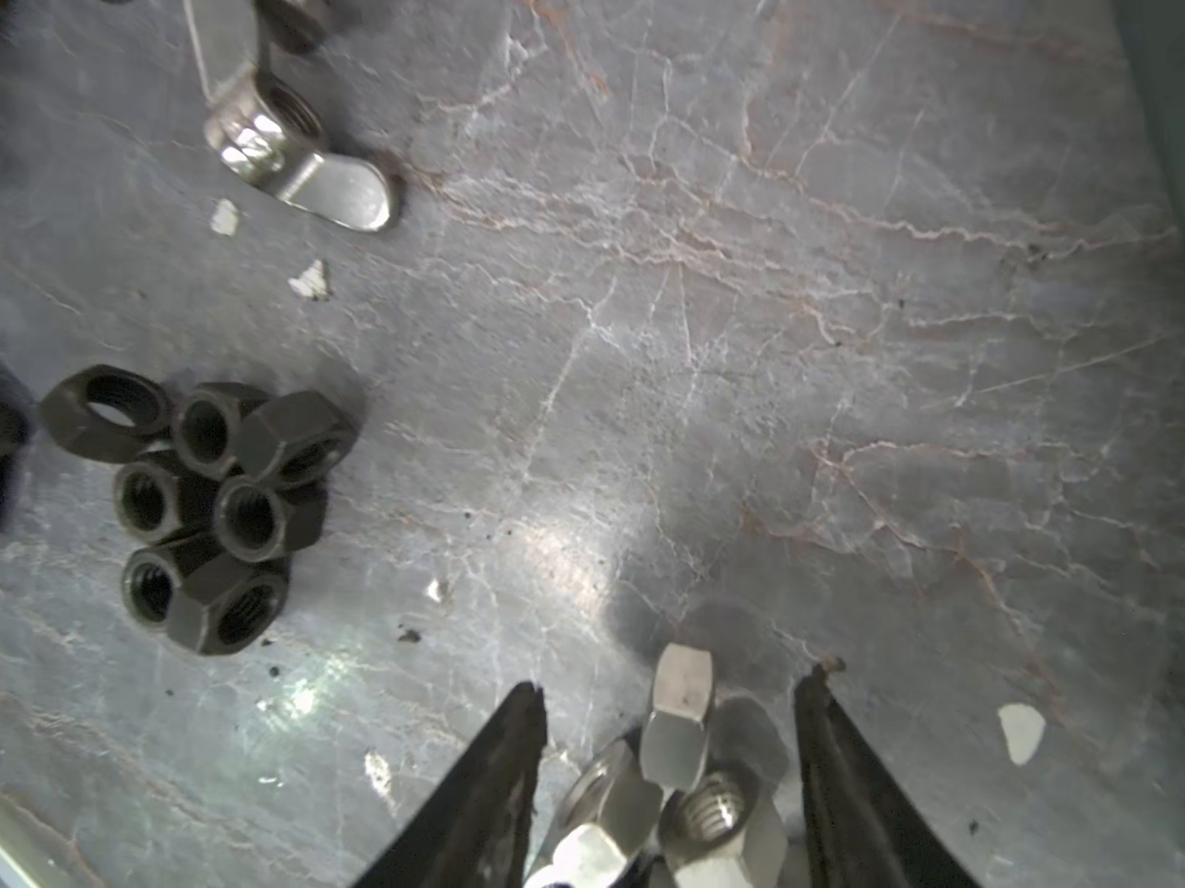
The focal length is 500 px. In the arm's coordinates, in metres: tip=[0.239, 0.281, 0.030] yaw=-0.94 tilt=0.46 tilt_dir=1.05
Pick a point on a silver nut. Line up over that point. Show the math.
Silver nut: at (608, 812)
Where the gripper would land: (665, 696)
Gap right in the image ≈ -0.011 m
Gap up in the image ≈ -0.022 m
Image right, in the arm's axes = (cos(yaw), sin(yaw)) = (cos(-0.94), sin(-0.94)) = (0.590, -0.808)
Image up, in the arm's axes = (-sin(yaw), cos(yaw)) = (0.808, 0.590)
Move = gap right × image right + gap up × image up = -0.011 × (0.590, -0.808) + (-0.022) × (0.808, 0.590) = (-0.024, -0.004) m
New position = tip + move = (0.239, 0.281) + (-0.024, -0.004) = (0.215, 0.277) m
Length of the move = √((-0.024)² + (-0.004)²) = 0.024 m
Lined up before the move (within 0.02 m)? 0.024 ≥ 0.02, so no
